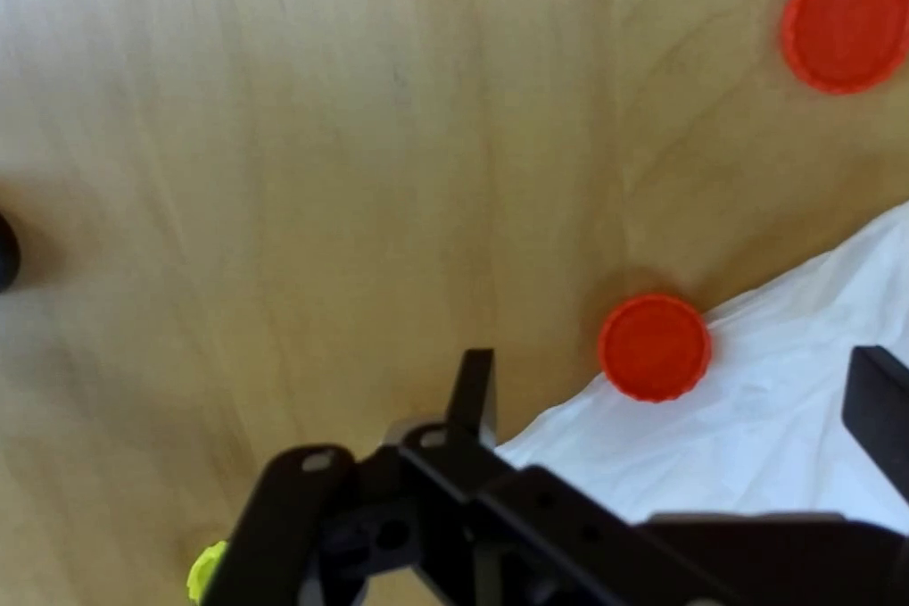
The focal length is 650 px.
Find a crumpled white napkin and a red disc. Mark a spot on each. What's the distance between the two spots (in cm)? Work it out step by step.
Crumpled white napkin: pixel (780, 435), depth ~ 20.6 cm
Red disc: pixel (656, 346), depth ~ 18.7 cm
Gap in the image plane ~ 5.2 cm
Depth gap = 20.6 - 18.7 = 1.9 cm
Total distance = sqrt(gap in the image plane**2 + depth gap**2) = sqrt(5.2**2 + 1.9**2) = 5.5 cm
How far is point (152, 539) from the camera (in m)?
0.213
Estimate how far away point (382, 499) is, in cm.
11.0
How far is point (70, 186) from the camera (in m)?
0.170
